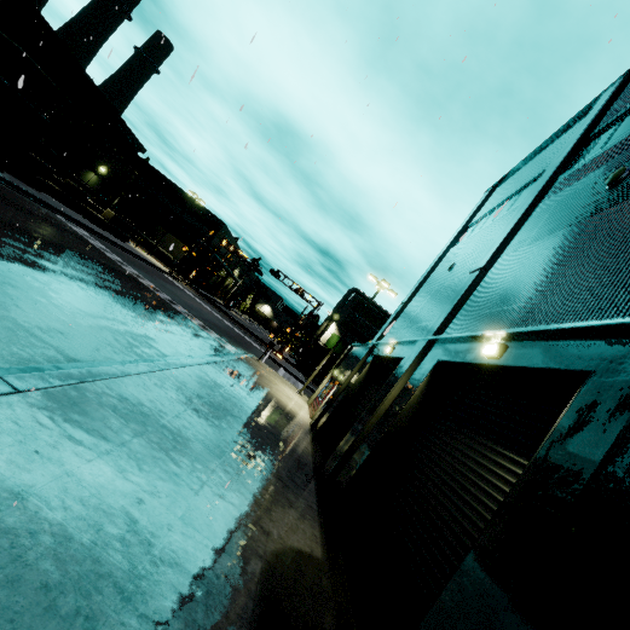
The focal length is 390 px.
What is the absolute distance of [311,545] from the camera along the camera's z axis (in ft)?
21.8

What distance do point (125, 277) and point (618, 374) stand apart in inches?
888

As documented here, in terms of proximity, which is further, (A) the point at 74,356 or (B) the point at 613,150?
(B) the point at 613,150

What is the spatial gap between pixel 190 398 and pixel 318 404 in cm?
1346

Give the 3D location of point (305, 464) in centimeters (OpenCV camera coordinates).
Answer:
(-26, 437, 1120)

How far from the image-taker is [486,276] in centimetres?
1043

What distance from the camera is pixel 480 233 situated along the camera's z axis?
1502 cm

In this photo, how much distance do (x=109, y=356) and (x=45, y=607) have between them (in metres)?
6.97

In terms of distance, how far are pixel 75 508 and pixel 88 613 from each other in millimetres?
1123

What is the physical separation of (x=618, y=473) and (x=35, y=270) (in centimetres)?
1337

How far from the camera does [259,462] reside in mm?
8657

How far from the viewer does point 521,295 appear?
7480 mm

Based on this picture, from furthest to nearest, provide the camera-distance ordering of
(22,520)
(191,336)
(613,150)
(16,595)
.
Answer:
(191,336) → (613,150) → (22,520) → (16,595)

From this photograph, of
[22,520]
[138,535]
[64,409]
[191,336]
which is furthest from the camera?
[191,336]

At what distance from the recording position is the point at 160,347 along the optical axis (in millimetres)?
13060

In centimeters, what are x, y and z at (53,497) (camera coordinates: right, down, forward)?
(-249, 175, 376)

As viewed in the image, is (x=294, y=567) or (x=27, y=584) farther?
(x=294, y=567)

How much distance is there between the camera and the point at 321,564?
6266 millimetres

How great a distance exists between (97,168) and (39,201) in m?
13.7

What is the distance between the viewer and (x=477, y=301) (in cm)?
966

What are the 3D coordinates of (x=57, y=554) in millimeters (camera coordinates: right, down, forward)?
(-2118, 1979, 3238)

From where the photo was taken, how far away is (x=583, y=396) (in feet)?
13.6
